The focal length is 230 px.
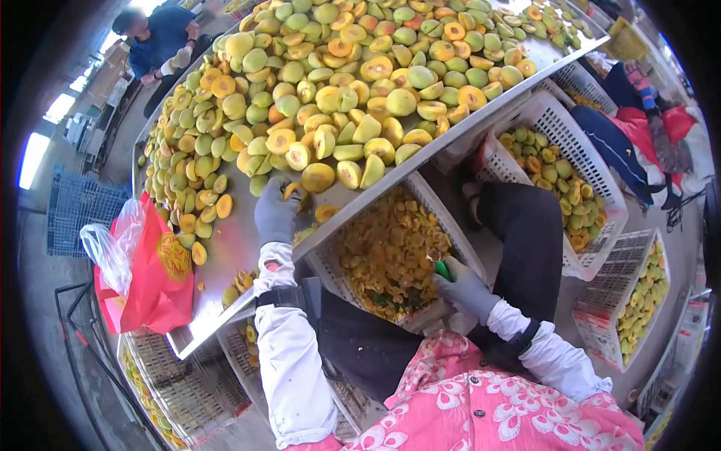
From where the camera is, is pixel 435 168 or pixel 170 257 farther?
pixel 435 168

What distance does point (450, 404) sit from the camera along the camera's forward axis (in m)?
0.245

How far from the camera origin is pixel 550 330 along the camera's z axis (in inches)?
10.32

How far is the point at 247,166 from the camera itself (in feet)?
1.417

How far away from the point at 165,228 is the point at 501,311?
2.547 feet

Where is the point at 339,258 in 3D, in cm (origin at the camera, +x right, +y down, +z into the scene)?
(-10.0, 7.3, 75.2)

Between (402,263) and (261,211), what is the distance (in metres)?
0.390

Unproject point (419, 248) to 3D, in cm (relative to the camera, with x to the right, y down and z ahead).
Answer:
(13.4, 3.4, 62.3)

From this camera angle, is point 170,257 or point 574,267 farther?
point 574,267

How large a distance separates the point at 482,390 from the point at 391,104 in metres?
0.509

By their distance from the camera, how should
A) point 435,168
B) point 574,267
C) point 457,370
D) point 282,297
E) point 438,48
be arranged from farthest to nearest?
point 435,168
point 574,267
point 438,48
point 457,370
point 282,297

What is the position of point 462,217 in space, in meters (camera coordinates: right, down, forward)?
(0.291, -0.058, 0.687)

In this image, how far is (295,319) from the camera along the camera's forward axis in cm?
30.6

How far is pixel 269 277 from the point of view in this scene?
31.5 centimetres

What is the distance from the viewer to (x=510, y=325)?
29.3cm

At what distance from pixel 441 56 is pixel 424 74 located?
0.380 feet

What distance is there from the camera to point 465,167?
751 millimetres

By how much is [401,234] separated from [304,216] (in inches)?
11.36

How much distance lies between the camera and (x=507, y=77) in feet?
1.207

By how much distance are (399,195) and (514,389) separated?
2.028 ft

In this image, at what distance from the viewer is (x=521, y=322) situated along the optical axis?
0.944 ft

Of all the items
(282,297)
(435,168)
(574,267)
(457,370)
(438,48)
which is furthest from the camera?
(435,168)
